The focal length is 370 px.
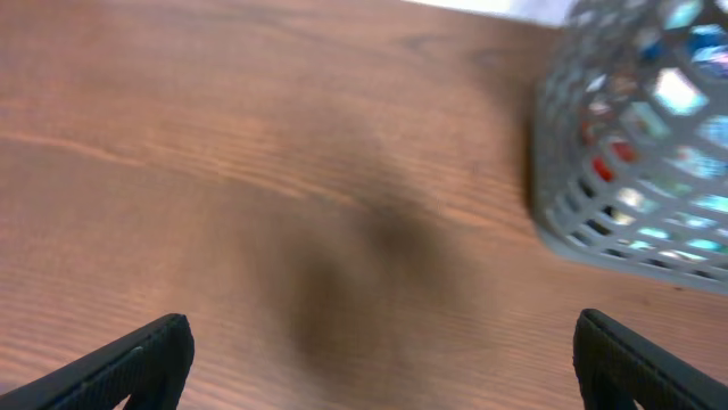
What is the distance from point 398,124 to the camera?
1.326 ft

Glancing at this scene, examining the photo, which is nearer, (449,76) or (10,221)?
(10,221)

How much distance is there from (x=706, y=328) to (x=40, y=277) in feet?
1.828

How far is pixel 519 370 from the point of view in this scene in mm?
286

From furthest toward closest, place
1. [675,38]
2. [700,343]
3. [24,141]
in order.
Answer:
[24,141]
[700,343]
[675,38]

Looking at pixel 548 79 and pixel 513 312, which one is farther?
pixel 548 79

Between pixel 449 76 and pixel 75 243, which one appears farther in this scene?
pixel 449 76

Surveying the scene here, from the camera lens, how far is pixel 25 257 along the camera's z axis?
0.989ft

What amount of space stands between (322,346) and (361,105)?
257mm

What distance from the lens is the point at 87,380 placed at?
65 mm

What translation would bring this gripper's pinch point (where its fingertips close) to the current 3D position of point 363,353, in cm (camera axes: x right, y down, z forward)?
(-0.2, 8.1, 19.0)

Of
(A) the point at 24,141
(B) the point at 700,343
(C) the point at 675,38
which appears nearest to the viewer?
(C) the point at 675,38

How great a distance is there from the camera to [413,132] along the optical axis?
400 millimetres

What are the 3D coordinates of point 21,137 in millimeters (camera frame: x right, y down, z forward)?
(-341, -67, 360)

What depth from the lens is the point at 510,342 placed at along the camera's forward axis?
0.297 metres

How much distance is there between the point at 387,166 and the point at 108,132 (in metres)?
0.284

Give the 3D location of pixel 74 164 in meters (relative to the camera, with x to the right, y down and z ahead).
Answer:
(-0.279, -0.039, 0.349)

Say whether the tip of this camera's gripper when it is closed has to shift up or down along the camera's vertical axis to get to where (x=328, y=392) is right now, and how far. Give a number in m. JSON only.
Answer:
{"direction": "down", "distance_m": 0.103}

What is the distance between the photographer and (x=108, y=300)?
0.952ft

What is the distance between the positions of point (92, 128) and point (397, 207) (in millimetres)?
319

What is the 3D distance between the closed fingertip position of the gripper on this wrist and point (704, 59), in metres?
0.194

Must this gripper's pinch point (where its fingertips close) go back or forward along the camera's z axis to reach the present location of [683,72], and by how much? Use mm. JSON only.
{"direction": "forward", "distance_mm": 74}

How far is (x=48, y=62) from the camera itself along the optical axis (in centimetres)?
41.3

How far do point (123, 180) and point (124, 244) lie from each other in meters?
0.068

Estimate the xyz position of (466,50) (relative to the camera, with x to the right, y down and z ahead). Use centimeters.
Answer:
(12.9, -20.0, 47.5)

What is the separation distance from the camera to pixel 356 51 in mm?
458

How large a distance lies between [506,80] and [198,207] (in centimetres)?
38.0
